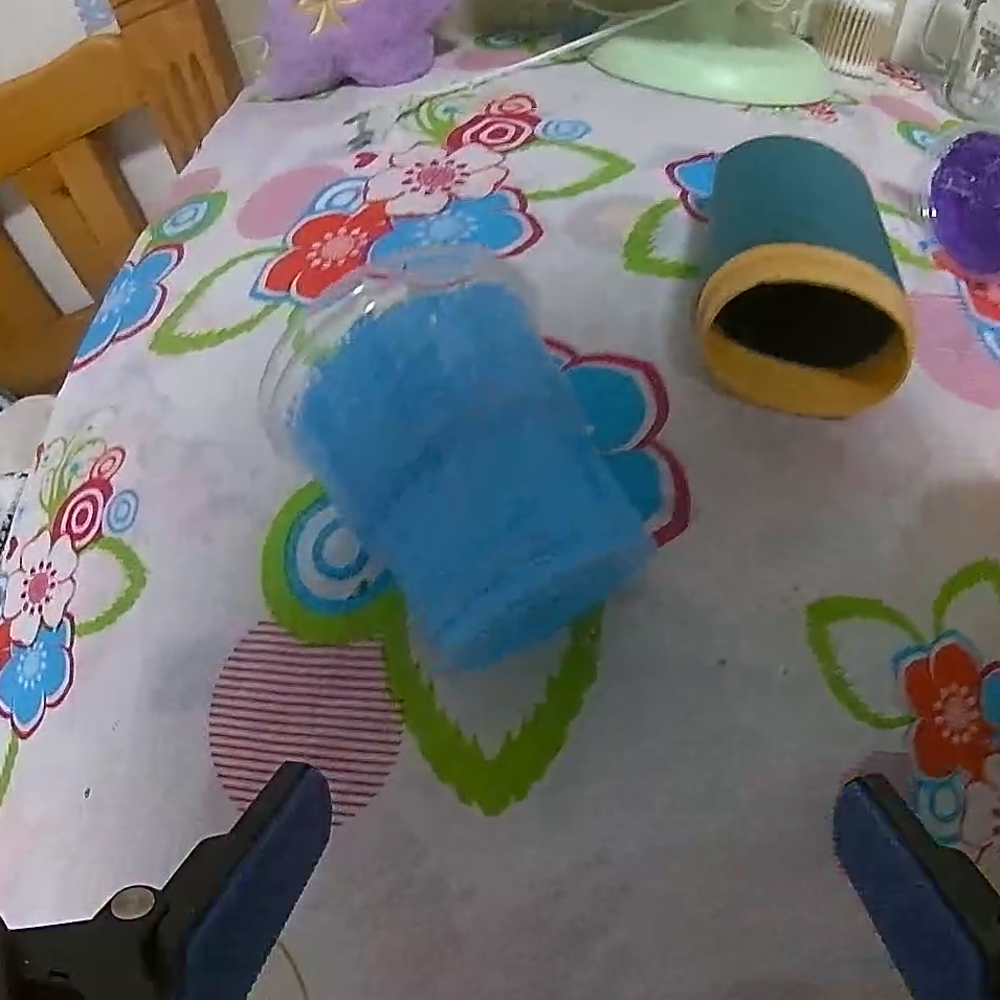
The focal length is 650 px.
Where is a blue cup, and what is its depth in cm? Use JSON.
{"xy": [423, 395], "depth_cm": 12.3}
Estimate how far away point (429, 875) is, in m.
0.14
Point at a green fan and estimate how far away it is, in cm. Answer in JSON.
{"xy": [714, 45], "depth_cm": 30.2}
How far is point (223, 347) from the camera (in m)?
0.21
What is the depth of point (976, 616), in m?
0.17
